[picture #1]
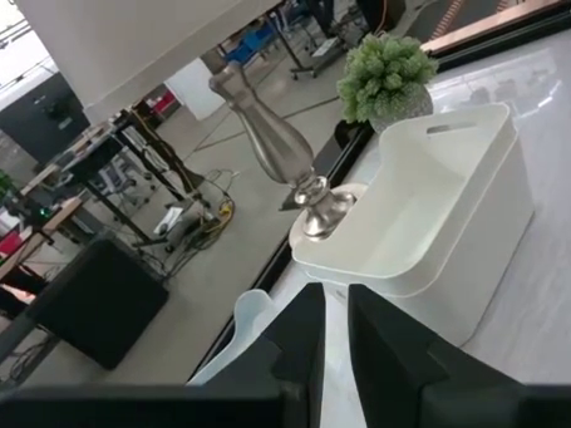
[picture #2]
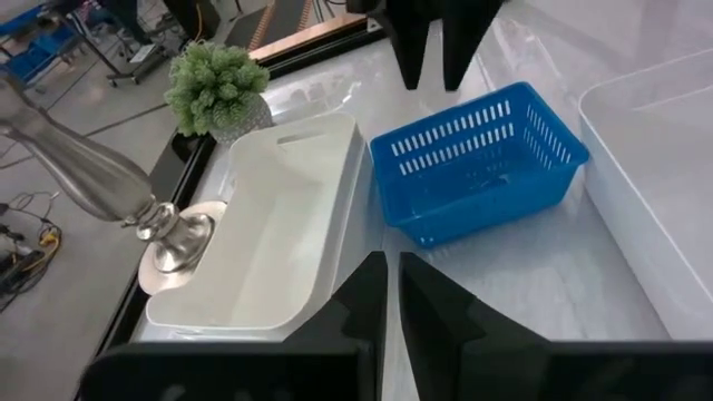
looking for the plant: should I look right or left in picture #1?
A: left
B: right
B
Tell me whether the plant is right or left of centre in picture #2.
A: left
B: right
A
